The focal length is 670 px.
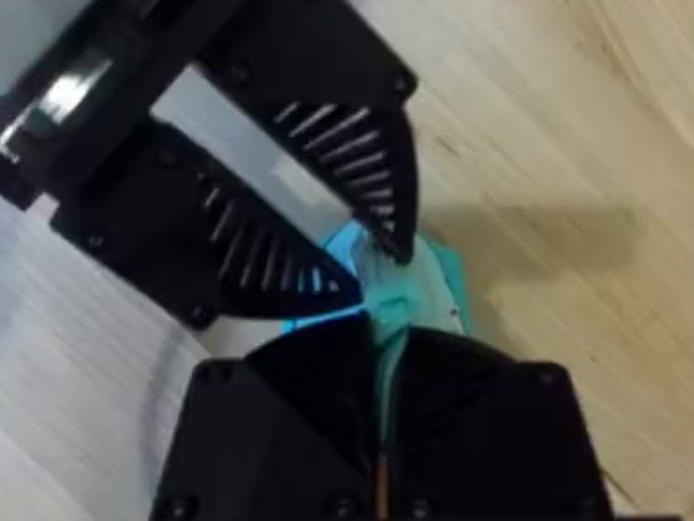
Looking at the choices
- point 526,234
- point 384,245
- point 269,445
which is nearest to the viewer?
point 269,445

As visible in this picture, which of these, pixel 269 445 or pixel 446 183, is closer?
pixel 269 445

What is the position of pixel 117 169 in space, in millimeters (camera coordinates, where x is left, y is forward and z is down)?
(56, 166, -22)

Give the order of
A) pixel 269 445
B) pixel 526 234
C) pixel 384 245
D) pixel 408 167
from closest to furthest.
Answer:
pixel 269 445, pixel 408 167, pixel 384 245, pixel 526 234

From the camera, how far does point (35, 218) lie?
31.0cm

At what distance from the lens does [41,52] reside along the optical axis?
142mm

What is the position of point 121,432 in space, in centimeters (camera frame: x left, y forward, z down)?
(10.3, 31.0, 7.9)

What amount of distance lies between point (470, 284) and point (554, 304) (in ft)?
0.134

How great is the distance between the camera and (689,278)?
0.310 m

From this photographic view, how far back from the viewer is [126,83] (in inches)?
5.63

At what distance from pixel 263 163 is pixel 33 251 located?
0.367 feet

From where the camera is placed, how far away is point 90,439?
31.1 cm

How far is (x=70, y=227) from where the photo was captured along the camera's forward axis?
0.562ft

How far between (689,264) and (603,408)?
0.080 m

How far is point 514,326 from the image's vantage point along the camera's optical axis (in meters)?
0.310

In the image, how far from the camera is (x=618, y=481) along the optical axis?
1.018ft

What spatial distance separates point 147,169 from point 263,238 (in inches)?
1.44

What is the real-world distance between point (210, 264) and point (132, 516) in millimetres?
183

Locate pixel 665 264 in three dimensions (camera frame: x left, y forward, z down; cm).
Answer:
(-15.1, 31.0, 0.2)

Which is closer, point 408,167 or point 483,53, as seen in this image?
point 408,167

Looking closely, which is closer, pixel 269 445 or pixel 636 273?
pixel 269 445

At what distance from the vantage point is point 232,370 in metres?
0.167

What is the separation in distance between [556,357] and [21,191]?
240mm
